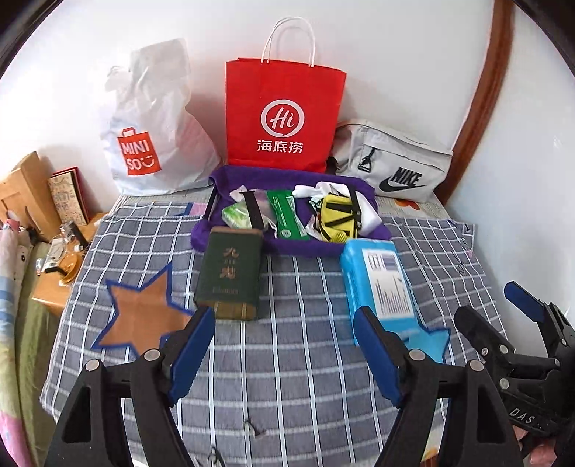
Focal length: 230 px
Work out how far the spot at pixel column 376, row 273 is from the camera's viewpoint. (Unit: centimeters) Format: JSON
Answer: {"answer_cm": 30.8}
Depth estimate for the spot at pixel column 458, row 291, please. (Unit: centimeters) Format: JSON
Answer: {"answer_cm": 37.1}
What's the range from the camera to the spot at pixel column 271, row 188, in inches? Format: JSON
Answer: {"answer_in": 19.2}
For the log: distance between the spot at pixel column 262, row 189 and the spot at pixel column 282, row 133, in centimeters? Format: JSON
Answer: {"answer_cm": 12.7}
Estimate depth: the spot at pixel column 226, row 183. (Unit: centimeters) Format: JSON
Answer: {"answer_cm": 47.0}
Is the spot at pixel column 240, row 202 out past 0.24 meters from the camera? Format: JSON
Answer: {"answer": true}
